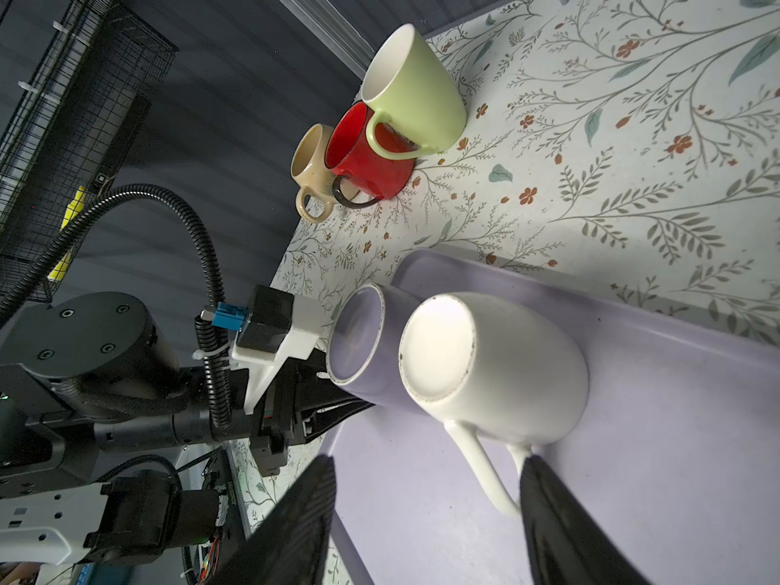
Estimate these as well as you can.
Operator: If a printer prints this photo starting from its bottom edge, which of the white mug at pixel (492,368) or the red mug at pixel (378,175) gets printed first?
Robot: the white mug
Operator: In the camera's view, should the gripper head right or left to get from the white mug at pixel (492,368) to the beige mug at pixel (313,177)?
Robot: left
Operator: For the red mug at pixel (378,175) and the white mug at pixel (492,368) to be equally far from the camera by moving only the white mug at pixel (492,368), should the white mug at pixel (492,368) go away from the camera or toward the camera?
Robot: away from the camera
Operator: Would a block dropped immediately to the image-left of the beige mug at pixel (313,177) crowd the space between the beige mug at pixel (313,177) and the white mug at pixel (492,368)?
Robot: no
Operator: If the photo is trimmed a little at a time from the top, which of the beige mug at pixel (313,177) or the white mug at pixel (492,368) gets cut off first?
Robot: the beige mug
